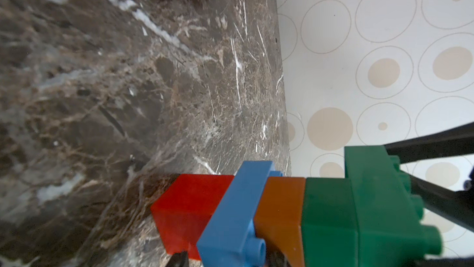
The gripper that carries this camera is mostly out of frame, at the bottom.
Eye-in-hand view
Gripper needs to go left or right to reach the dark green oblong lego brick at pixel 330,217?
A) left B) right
B)
